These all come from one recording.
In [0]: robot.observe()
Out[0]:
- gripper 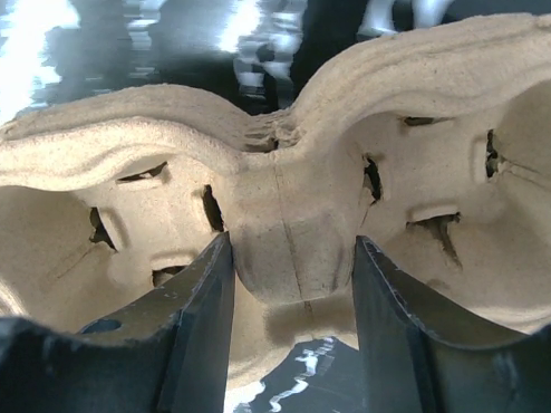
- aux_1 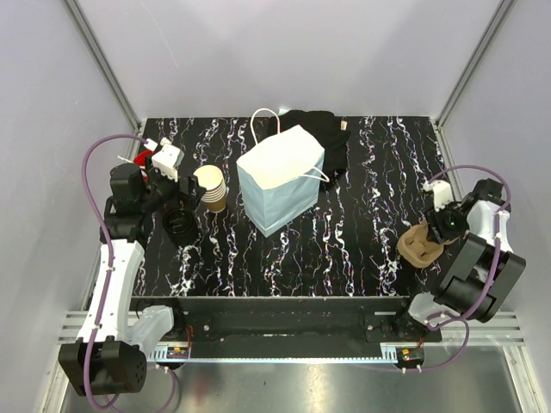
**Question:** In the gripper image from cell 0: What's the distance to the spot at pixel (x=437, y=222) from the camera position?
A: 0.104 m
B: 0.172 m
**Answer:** B

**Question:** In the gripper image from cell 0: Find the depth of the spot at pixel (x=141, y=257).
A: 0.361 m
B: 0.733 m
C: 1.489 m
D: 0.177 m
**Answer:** D

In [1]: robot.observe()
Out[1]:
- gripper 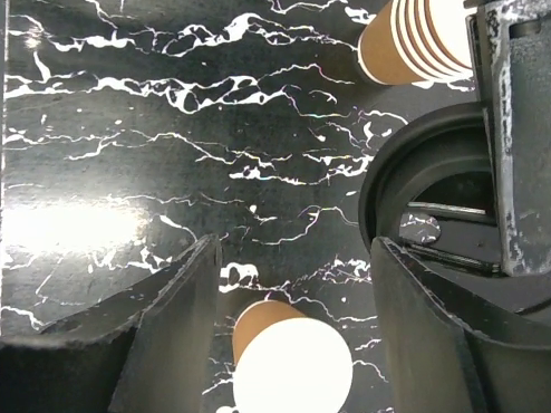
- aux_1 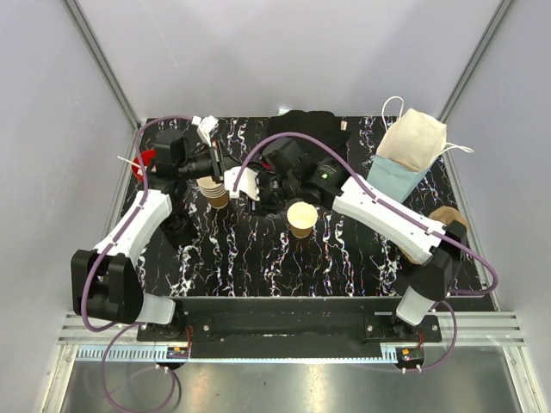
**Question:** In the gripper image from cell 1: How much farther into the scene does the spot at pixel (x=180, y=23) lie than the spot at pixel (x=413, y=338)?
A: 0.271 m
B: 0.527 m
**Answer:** A

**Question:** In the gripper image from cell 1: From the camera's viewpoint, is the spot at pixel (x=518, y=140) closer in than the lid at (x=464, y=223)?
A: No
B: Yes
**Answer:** B

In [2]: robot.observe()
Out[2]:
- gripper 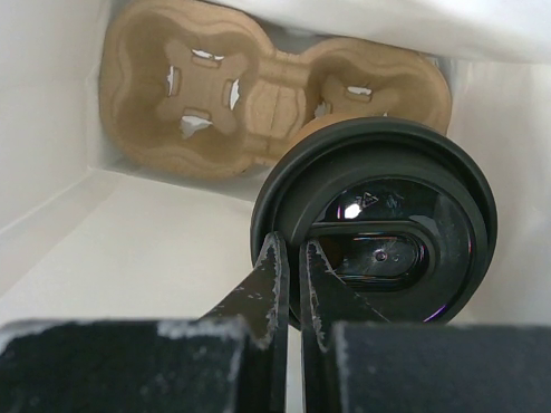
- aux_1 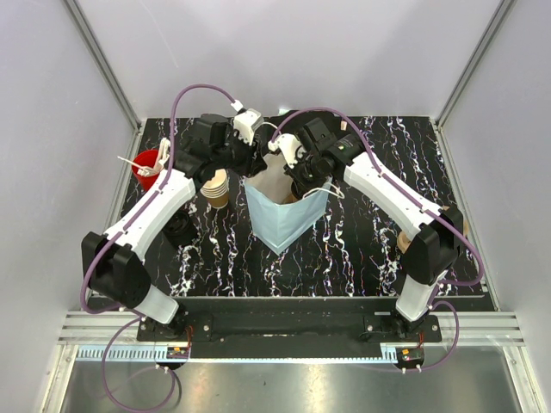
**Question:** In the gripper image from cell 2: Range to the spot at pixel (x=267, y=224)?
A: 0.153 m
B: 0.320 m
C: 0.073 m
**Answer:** A

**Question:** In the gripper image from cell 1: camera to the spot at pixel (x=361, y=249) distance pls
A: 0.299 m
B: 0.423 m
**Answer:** B

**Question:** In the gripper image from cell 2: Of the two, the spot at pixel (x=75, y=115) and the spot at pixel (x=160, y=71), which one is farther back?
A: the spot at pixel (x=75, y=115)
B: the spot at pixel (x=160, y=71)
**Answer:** B

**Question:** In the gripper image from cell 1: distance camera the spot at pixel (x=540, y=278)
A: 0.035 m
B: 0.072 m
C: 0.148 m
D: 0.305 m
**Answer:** C

